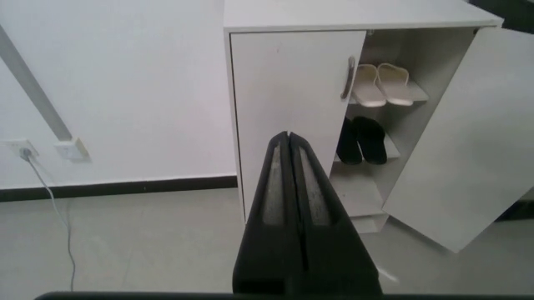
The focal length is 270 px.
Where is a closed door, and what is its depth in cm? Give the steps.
Location: (292, 100)
Opposite edges: (234, 126), (342, 122)
Span in the image = √((342 - 234)² + (126 - 122)²) = 108 px
True span ≈ 28.1 cm
Depth = focal length · true span / span in the image = 270 · 28.1 / 108 = 70.2 cm
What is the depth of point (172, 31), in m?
0.817
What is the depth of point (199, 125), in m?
1.076
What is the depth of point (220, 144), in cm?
115.9
